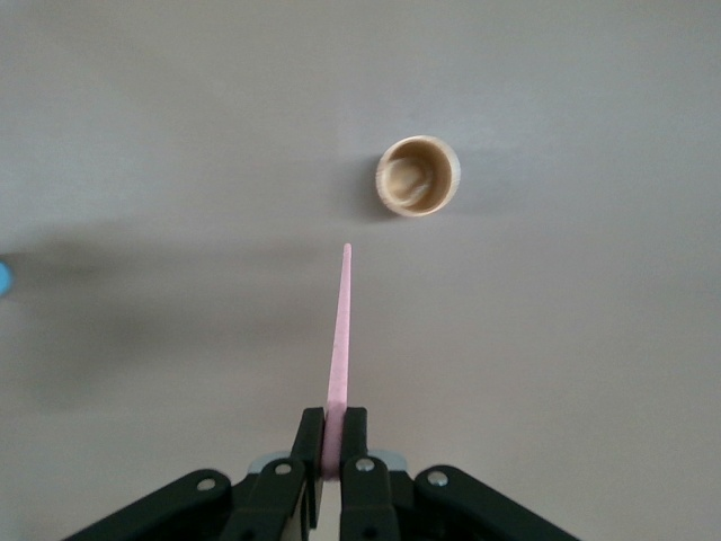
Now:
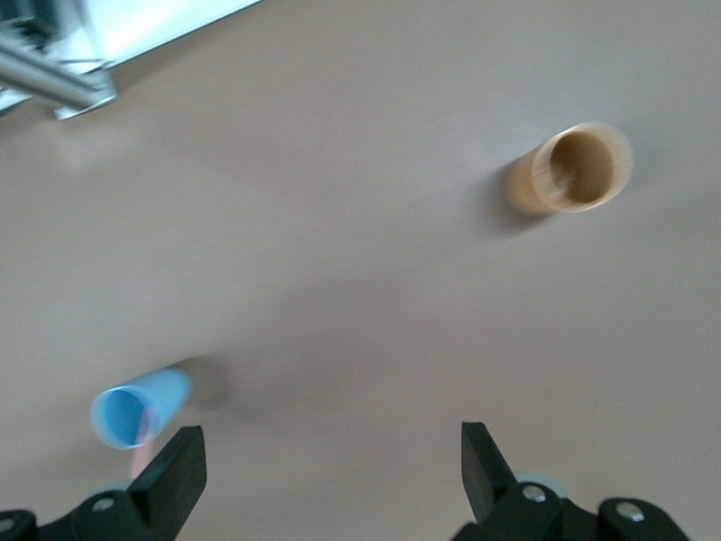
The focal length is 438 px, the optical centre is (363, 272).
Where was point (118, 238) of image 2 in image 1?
out of view
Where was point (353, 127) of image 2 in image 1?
[242, 70]
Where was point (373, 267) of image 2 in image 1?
[228, 215]
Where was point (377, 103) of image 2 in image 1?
[272, 54]
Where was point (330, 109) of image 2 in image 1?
[224, 44]
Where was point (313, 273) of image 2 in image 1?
[167, 203]
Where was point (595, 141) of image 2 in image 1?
[442, 155]
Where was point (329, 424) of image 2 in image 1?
[149, 353]
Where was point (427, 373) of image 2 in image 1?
[254, 329]
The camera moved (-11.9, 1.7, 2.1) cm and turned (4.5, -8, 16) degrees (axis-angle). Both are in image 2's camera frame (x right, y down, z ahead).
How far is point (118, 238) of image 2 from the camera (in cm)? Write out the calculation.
Same point in image 1: out of view, so can't triangulate
Depth by eye ≈ 60.9 cm
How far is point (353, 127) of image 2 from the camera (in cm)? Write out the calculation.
Same point in image 1: (242, 70)
Lens distortion: small
With the camera's turn undone = (242, 70) rotated by (-4.5, 8, -16) degrees = (265, 146)
Parallax in x = 265 - 353 = -88 px
Pixels from centre = 265 - 363 = -98 px
Depth = (focal length · move right - pixels from centre · move ahead) / parallax = (438 · (-11.9) - (-98) · 2.1) / (-88) = (-5212.2 - (-205.8)) / (-88) = -5006.4 / (-88) = 56.9 cm
